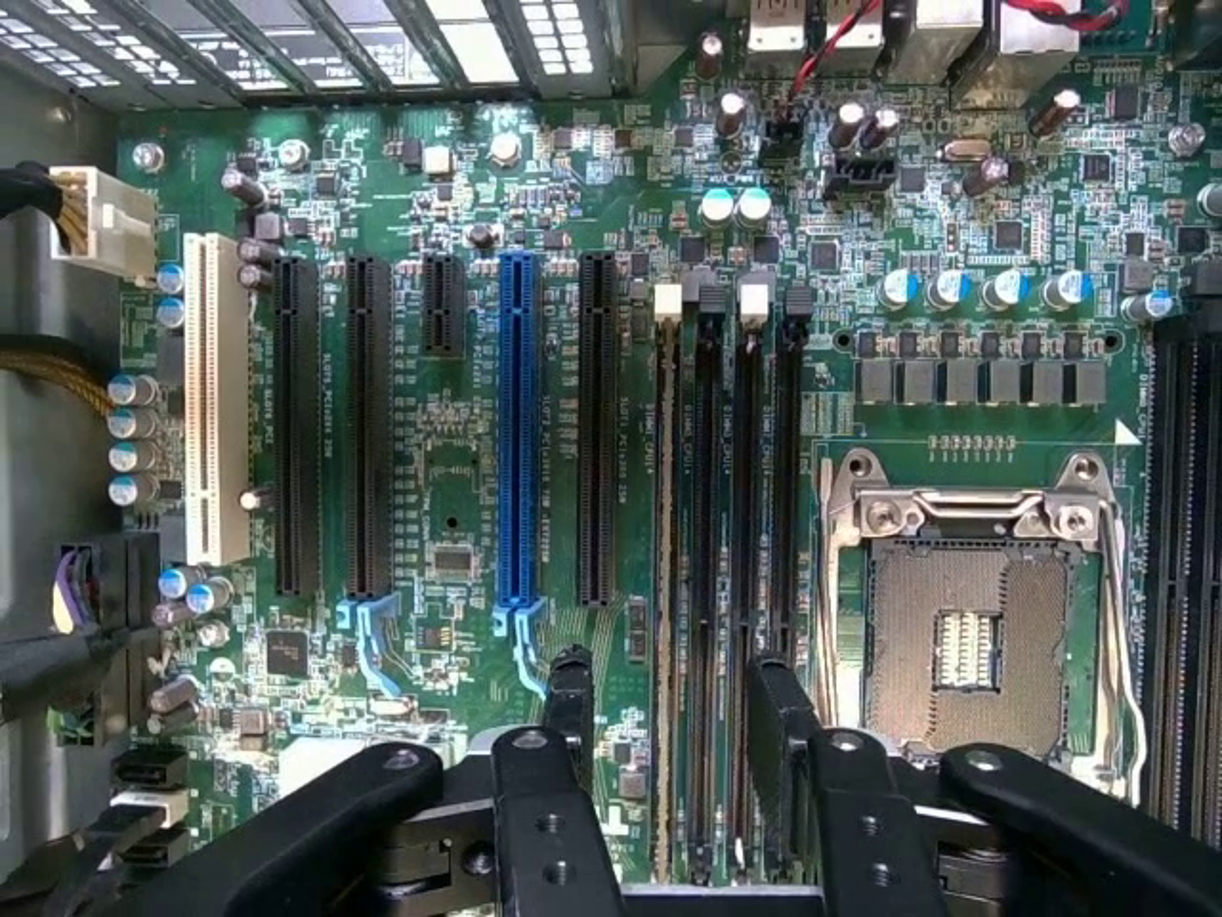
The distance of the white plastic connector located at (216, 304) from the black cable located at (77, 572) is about 74 mm.
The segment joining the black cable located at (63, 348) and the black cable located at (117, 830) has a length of 126 mm.
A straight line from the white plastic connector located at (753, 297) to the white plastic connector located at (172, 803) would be 207 mm long.
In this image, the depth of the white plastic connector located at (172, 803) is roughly 207 mm.
